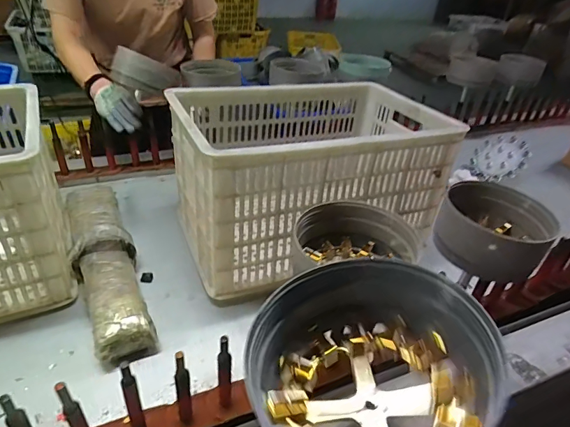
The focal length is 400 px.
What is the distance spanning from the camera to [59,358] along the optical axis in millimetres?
565

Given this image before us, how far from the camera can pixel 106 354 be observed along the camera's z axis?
21.09 inches

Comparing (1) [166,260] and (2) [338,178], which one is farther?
(1) [166,260]

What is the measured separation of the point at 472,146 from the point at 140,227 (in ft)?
3.412

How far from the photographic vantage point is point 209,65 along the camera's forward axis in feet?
3.124

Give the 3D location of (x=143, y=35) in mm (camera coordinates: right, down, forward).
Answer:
(-423, -534, 1195)

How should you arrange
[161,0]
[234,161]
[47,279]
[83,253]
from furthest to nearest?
[161,0] > [83,253] > [47,279] > [234,161]

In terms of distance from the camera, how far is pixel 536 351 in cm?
64.5

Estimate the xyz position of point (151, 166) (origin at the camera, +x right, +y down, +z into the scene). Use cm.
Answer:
(-33.7, -11.9, 101.2)

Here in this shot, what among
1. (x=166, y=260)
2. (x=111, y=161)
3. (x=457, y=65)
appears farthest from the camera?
(x=457, y=65)

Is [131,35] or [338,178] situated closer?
[338,178]

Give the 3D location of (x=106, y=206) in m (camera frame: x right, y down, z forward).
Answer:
(-0.356, -0.015, 0.798)

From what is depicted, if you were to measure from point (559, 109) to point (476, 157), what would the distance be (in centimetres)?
89.5

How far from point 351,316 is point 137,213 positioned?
66.8 centimetres

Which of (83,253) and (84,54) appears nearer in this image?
(83,253)

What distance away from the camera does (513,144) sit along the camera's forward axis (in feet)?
4.021

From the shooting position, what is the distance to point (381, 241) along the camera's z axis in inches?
19.52

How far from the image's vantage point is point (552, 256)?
0.729 metres

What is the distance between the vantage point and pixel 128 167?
99.8 centimetres

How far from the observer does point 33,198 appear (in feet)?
1.736

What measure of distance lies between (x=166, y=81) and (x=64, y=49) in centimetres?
34.7

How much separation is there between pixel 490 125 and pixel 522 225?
1191mm

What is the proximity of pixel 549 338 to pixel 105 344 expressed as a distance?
69.9 centimetres
